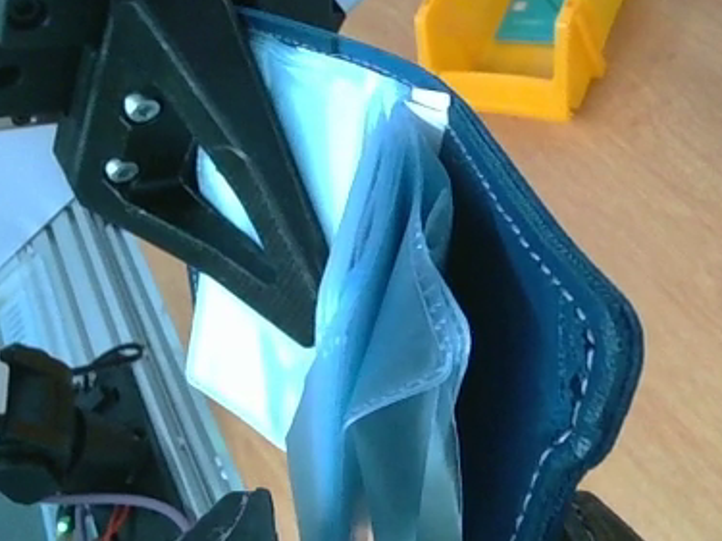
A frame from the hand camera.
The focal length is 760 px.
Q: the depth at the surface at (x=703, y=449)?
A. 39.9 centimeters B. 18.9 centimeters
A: A.
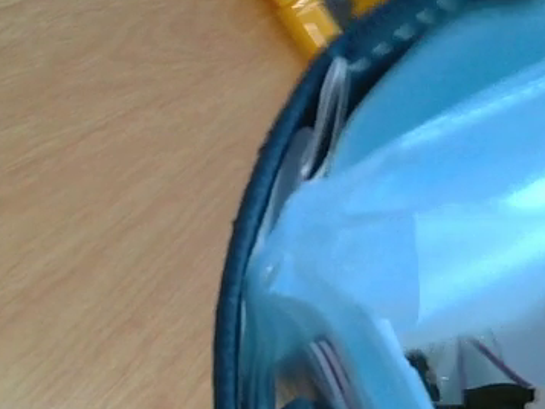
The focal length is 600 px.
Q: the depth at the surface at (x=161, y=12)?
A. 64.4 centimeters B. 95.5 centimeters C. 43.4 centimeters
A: C.
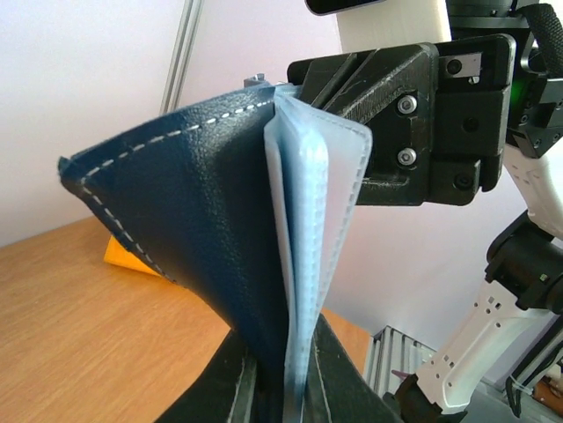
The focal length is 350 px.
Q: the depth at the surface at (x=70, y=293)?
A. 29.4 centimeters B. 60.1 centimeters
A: B.
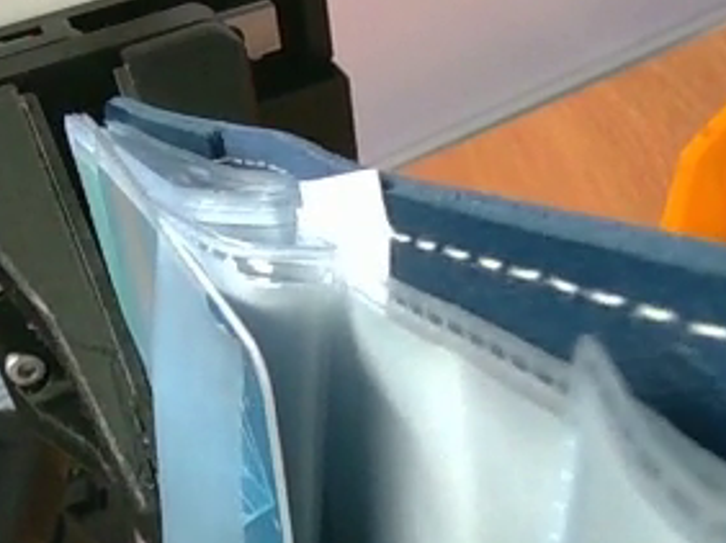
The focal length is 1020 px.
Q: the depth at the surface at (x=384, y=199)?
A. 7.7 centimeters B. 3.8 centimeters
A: A.
